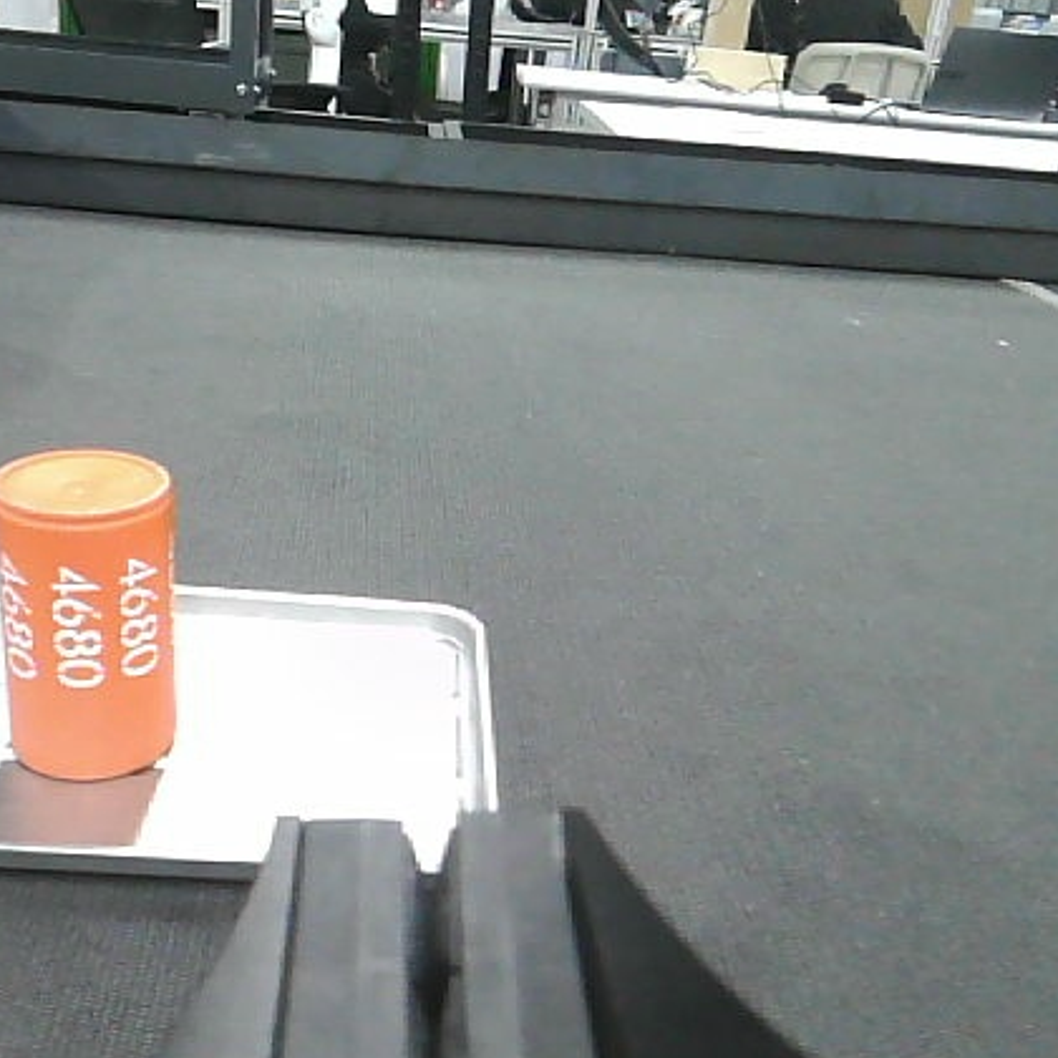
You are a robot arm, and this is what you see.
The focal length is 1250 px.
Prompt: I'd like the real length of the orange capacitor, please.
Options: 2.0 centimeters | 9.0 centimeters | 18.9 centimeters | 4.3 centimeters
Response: 9.0 centimeters

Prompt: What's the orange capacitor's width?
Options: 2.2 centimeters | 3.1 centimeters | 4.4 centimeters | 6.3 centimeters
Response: 4.4 centimeters

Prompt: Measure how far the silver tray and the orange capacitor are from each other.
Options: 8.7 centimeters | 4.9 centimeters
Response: 8.7 centimeters

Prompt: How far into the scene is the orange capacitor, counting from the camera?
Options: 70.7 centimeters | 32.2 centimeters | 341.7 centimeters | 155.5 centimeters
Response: 32.2 centimeters

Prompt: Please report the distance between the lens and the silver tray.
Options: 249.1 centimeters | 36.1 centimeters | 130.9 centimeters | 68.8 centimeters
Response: 36.1 centimeters

